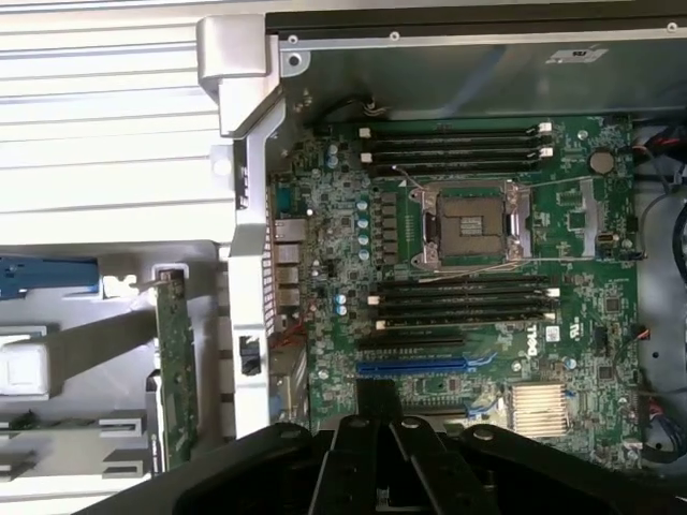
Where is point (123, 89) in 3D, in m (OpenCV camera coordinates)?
(-0.196, -0.155, 0.376)

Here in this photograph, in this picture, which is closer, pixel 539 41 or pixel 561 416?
pixel 539 41

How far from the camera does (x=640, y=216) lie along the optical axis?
359 mm

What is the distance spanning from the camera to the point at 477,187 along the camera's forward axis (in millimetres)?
355

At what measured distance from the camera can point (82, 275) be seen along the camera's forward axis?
318 millimetres

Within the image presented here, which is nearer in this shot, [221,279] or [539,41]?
[539,41]

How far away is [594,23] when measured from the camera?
20.9cm

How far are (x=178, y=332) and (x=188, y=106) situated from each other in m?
0.199

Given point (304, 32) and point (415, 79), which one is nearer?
point (304, 32)

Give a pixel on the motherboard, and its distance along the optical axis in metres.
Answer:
(484, 237), 0.354 metres

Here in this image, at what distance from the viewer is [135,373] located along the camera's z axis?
37.2cm

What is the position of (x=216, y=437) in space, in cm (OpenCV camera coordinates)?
(-11.4, 15.7, 37.7)

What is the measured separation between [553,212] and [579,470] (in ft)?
1.017

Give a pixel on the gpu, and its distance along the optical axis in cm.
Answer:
(175, 369), 31.7 cm

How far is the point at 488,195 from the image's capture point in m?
0.354

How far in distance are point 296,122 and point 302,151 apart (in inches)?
3.06

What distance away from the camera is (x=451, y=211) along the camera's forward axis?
0.353 m

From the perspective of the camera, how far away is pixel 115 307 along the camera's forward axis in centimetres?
37.2

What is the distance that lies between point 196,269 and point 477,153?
261 millimetres
